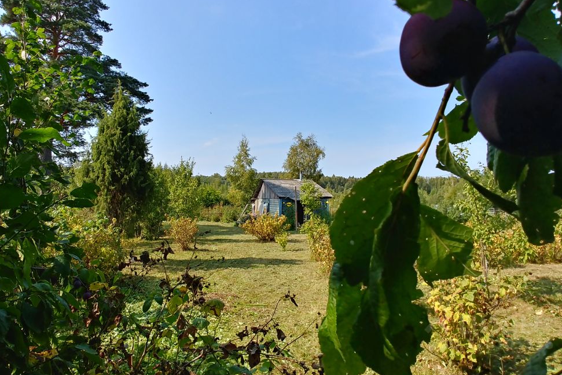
Input: Find the distance between the green leaf at pixel [393, 296] and the camera. Use cm. Number only.
Output: 17.9
Input: For this image, determine the depth of the dark purple plum at pixel [526, 105]. Use cm. Number only.
Output: 15.0
Input: Is it the case that the spot at [450, 261] is closer to the camera than the plum branch at pixel [429, 138]?
Output: No
Input: Guess how far the spot at [441, 251] is from the lens. Use cm. Number only.
Output: 23.5
Input: If you measured straight from the plum branch at pixel [429, 138] to the dark purple plum at pixel [526, 105] with a ruler, what would you get? Use cm. Number only.
Output: 5.0
Input: what depth is the spot at [548, 126] at
Use cm. Number only.
Output: 15.1
Input: What distance separates the spot at [450, 33] from the camera? Use cm. Number only.
Output: 15.5
